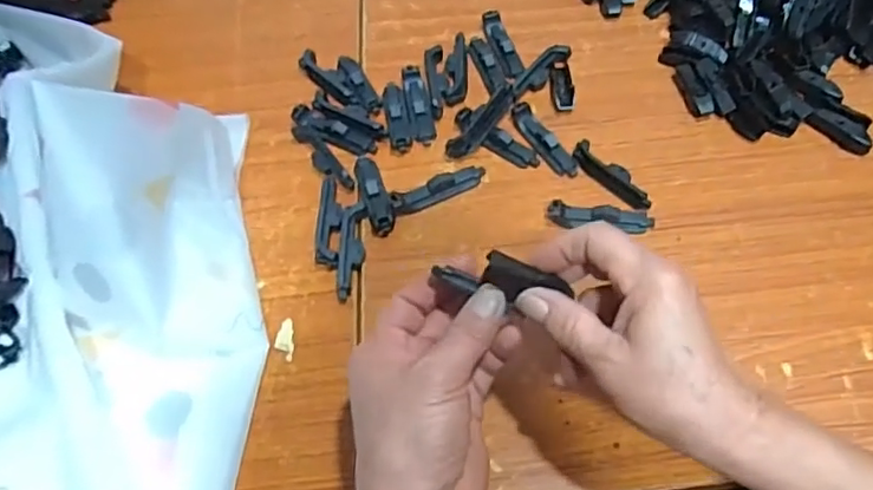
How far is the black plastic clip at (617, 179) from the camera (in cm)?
50.9
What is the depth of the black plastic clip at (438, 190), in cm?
50.6
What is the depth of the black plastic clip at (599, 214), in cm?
48.9
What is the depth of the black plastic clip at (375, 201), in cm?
50.2
